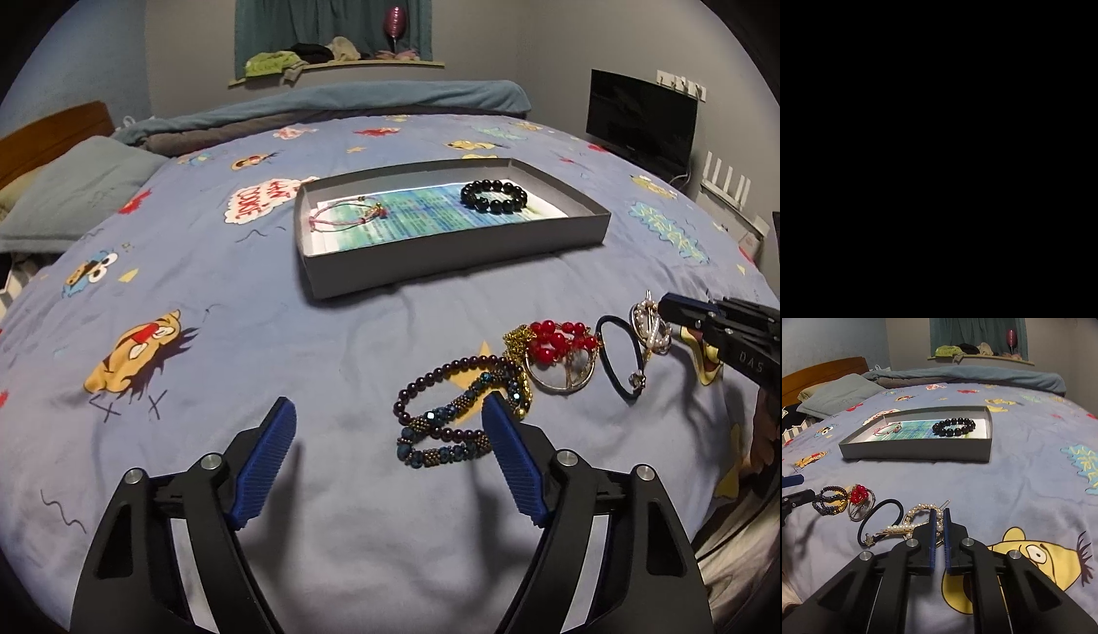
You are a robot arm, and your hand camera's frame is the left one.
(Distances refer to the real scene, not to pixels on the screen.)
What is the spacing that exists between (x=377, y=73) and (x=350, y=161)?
198.5 cm

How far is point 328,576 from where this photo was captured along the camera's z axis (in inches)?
3.62

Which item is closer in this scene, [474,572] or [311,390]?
[474,572]

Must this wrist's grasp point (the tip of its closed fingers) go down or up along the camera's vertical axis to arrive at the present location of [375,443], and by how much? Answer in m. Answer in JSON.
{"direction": "down", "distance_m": 0.023}

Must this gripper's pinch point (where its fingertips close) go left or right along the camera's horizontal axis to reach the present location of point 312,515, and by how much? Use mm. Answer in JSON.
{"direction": "left", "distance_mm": 34}

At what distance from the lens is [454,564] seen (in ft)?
0.315

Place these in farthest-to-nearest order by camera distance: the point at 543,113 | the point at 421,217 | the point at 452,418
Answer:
the point at 543,113, the point at 421,217, the point at 452,418

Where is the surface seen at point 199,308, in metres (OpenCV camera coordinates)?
(-0.158, -0.011, 0.214)

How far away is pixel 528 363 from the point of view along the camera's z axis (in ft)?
0.536

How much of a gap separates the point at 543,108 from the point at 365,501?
2.544 meters

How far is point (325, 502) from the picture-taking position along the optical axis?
11.6 centimetres

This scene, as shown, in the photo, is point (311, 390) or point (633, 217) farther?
point (633, 217)

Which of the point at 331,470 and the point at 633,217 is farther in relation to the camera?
the point at 633,217

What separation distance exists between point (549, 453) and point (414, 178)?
1.171 feet

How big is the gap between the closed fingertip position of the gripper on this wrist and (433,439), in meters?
0.033

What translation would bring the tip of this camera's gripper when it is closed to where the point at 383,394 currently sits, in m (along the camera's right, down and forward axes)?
(-0.003, 0.003, 0.023)

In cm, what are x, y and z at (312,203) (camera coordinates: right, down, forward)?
(-9.4, -14.5, 33.8)

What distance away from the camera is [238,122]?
2.767 feet

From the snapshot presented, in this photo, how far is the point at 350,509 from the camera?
115 mm

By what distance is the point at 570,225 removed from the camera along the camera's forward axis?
0.223 m

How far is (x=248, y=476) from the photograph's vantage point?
0.066 m

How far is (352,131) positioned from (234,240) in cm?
63.6

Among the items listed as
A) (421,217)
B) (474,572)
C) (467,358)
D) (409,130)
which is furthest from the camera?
(409,130)

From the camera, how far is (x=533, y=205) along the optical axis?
31.2cm

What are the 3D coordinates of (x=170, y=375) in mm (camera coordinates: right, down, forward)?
(-141, 35, 154)

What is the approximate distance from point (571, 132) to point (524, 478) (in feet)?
7.262

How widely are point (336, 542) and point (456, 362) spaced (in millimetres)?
113
